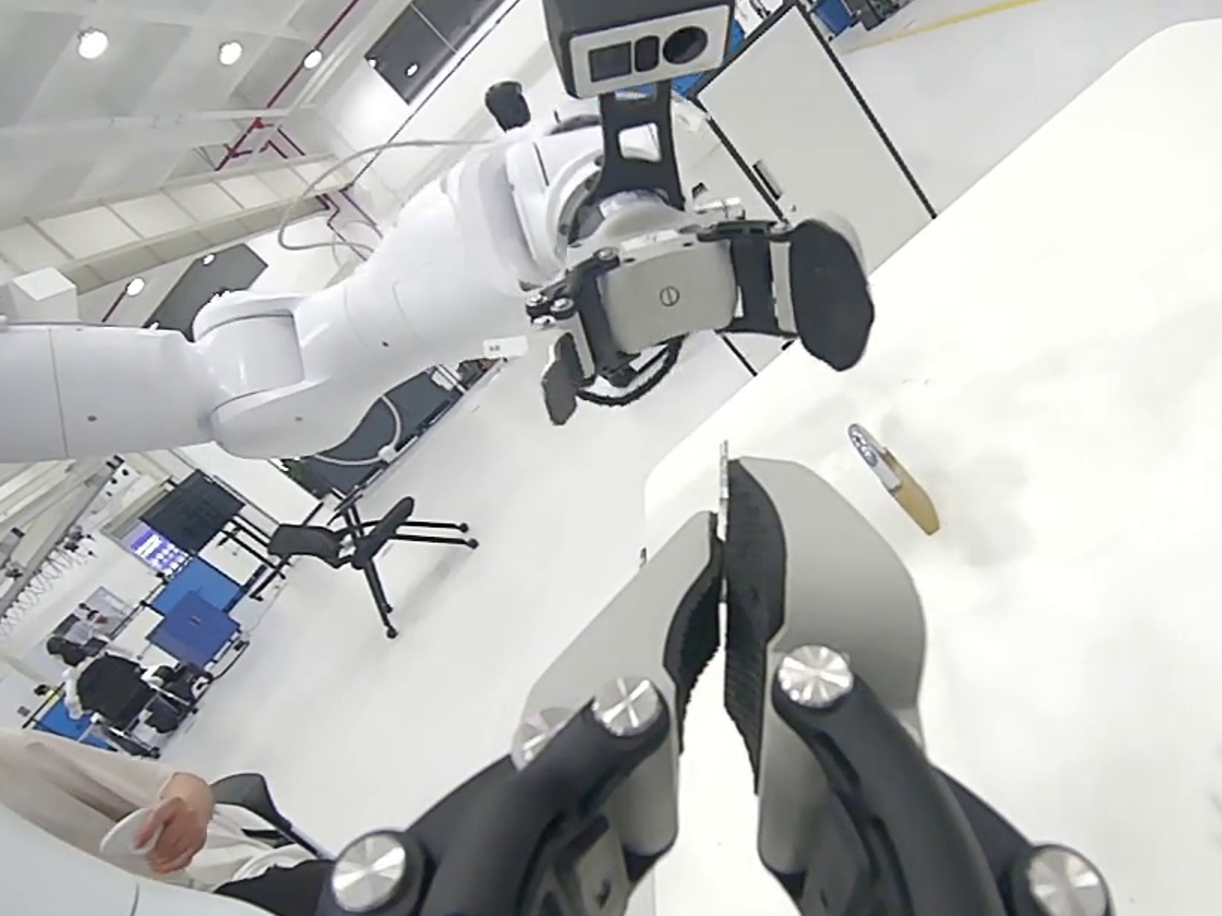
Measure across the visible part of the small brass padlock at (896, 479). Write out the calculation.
Actual size ~ 6.9 cm
Opposite edges: (851, 424), (938, 529)
Apparent size = sqrt((938 - 851)**2 + (529 - 424)**2) = 136 px
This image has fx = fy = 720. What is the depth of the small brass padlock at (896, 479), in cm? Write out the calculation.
Distance = focal length * actual size / apparent size = 720 * 6.9 / 136 = 36.5 cm
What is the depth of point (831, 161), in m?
1.927
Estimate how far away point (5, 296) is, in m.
4.180
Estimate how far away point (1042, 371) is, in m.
0.383
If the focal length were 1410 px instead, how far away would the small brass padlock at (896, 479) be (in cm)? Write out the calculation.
Distance = focal length * actual size / apparent size = 1410 * 6.9 / 136 = 71.5 cm
